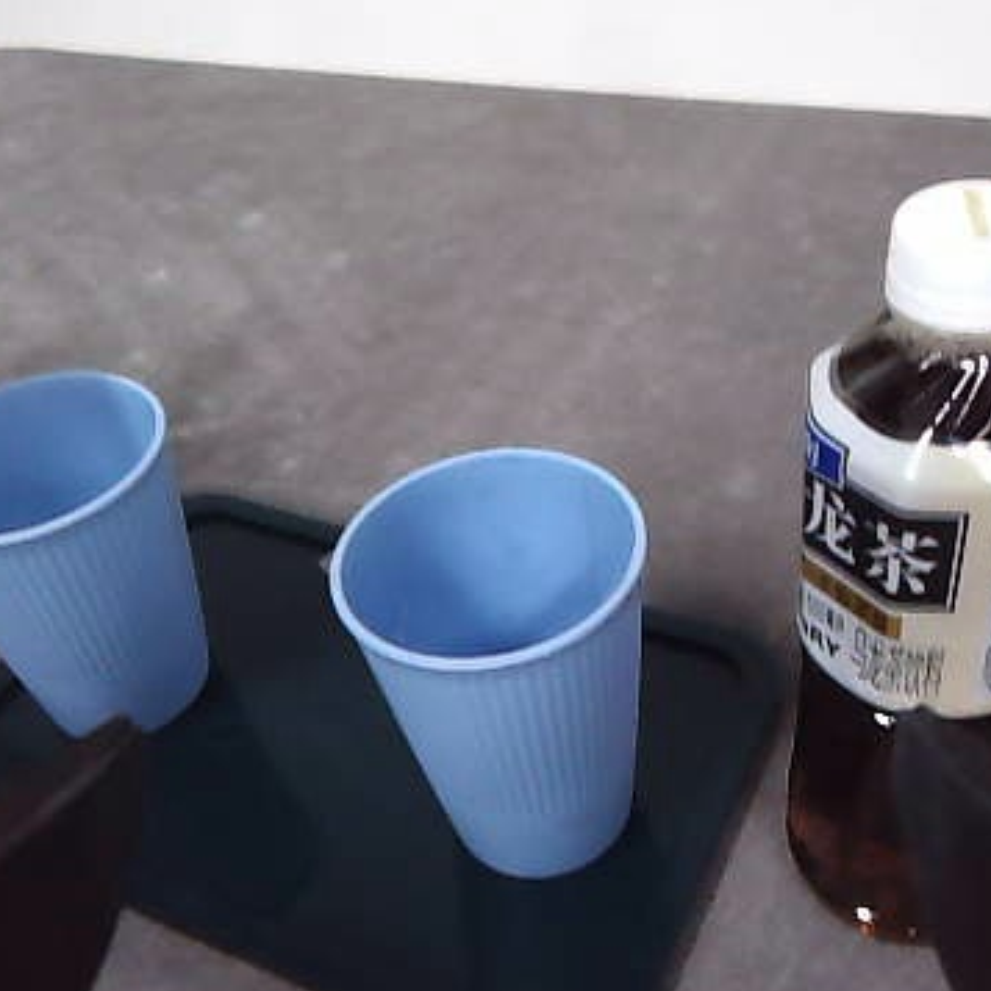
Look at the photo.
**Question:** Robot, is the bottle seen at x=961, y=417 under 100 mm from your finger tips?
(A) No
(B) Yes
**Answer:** A

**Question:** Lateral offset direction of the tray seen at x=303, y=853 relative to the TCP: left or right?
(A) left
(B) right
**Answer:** A

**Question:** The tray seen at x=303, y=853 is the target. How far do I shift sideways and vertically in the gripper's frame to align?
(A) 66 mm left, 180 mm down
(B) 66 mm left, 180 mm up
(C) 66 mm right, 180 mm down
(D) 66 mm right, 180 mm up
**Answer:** A

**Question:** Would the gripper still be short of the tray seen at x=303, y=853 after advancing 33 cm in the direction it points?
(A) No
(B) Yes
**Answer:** A

